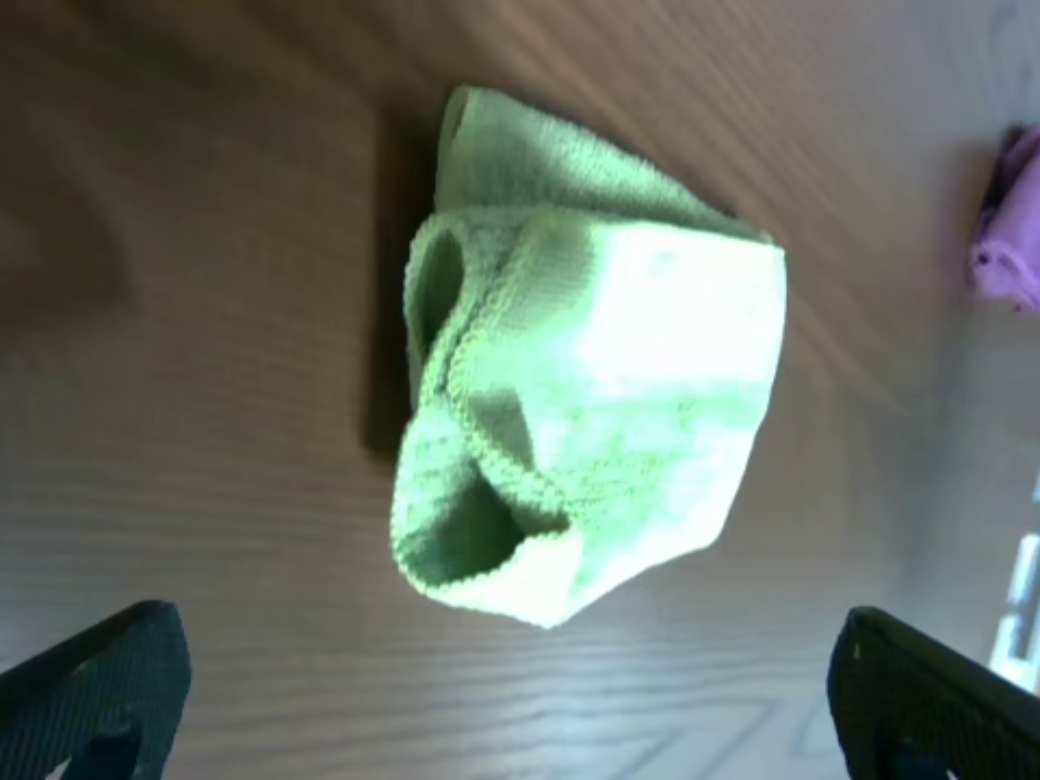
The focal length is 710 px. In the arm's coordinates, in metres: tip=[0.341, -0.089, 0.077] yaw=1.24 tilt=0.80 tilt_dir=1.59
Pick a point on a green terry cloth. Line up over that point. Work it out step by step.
Green terry cloth: at (594, 293)
Where the gripper would land: (217, 477)
Error right in the image ≈ 0.080 m
Error up in the image ≈ 0.041 m
Image right, in the arm's axes = (cos(yaw), sin(yaw)) = (cos(1.24), sin(1.24)) = (0.325, 0.946)
Image up, in the arm's axes = (-sin(yaw), cos(yaw)) = (-0.946, 0.325)
Move = error right · image right + error up · image up = 0.080 · (0.325, 0.946) + 0.041 · (-0.946, 0.325) = (-0.013, 0.089) m
Target = tip + move = (0.341, -0.089) + (-0.013, 0.089) = (0.328, 0.000) m
Length of the move = √((-0.013)² + 0.089²) = 0.090 m
Lined up to begin with (within 0.02 m)? 0.090 ≥ 0.02, so no
